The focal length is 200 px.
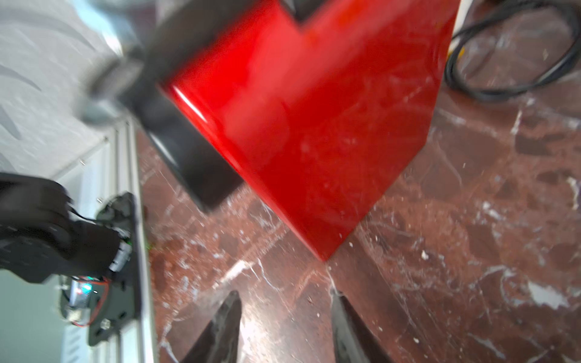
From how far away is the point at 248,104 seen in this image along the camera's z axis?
8.1 cm

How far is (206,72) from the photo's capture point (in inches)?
2.96

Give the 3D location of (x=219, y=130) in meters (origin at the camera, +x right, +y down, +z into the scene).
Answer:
(-0.025, -0.019, 0.079)

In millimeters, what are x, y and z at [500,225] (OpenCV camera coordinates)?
(195, 35, 183)

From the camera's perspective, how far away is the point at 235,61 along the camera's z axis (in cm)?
7.7

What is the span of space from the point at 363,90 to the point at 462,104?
21.7cm

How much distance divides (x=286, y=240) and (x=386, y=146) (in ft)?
0.46

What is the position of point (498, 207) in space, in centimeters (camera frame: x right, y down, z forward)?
(19.8, 2.1, 18.9)

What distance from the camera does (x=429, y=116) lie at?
20.0 cm

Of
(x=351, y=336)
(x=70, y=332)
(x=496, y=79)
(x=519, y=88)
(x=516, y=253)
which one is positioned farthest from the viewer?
(x=70, y=332)

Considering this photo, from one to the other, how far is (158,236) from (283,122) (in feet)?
0.98

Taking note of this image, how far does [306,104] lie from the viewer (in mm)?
94

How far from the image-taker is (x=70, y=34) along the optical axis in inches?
14.13

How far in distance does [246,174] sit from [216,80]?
37 mm

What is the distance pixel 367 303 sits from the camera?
0.19m

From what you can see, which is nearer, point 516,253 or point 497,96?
point 516,253

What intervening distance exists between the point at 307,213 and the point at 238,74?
0.296ft

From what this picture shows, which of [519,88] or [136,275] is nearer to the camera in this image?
[519,88]

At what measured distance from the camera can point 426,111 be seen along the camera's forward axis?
19.0 centimetres

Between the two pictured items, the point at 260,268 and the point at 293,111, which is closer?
the point at 293,111

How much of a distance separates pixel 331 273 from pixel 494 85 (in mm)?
282

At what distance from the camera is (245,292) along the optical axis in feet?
0.74

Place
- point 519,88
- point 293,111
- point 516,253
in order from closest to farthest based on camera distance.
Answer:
point 293,111
point 516,253
point 519,88
